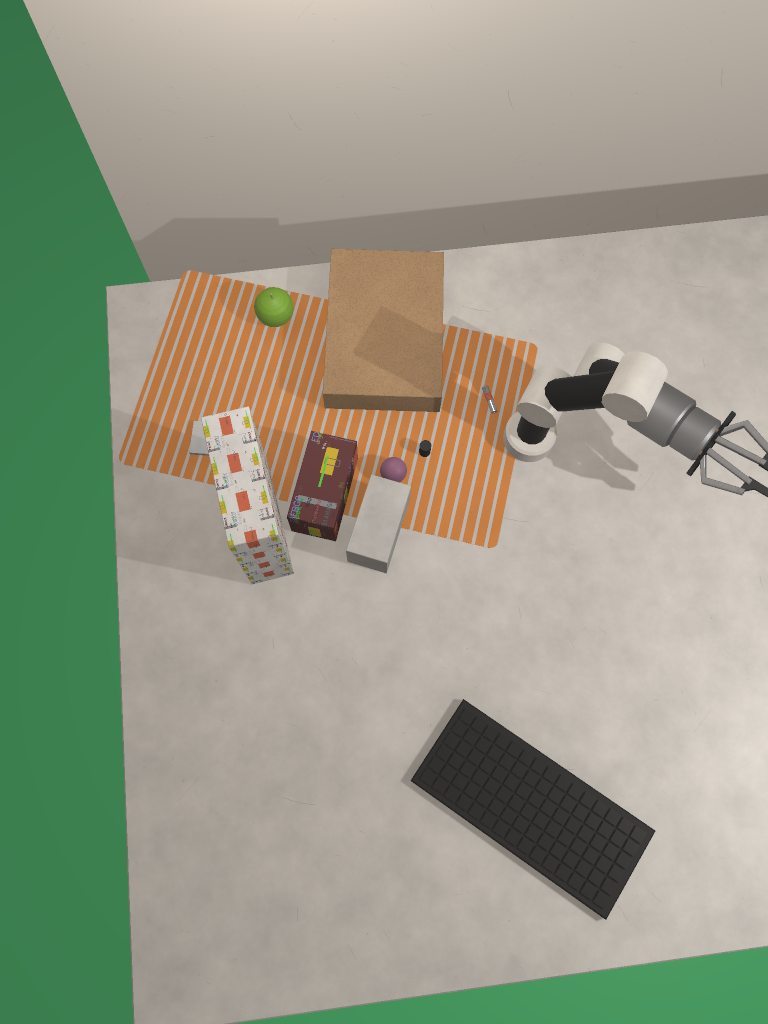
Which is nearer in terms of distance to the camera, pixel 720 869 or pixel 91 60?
pixel 720 869

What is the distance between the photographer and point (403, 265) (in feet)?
4.47

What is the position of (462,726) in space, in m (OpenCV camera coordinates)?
(0.106, 0.290, 1.191)

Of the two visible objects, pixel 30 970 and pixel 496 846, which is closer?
pixel 496 846

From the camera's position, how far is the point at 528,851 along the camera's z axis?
1.14 metres

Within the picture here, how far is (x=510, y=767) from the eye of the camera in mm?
1175

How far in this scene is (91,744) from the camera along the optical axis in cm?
200.4

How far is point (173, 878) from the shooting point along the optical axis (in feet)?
3.77

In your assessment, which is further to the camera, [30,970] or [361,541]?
[30,970]

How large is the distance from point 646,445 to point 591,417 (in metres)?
0.09

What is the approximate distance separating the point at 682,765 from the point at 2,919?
1.51 metres

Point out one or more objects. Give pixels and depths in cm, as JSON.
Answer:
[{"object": "keyboard", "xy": [534, 808], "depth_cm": 116.0}, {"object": "ball", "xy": [393, 469], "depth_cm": 127.7}]

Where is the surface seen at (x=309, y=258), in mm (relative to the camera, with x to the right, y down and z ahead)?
(-156, -530, 1840)

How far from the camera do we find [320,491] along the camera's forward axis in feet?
4.04

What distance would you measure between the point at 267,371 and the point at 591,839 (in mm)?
818

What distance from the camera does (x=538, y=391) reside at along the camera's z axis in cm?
116.1

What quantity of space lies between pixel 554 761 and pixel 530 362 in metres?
0.60

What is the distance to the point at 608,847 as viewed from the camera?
1146mm
